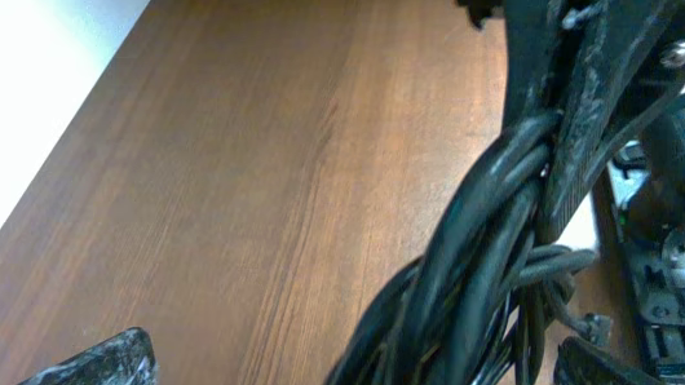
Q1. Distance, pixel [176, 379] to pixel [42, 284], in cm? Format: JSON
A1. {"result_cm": 22.5}

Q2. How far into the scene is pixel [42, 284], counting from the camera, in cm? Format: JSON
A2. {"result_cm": 50.6}

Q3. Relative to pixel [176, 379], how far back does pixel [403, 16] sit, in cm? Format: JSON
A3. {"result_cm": 26.6}

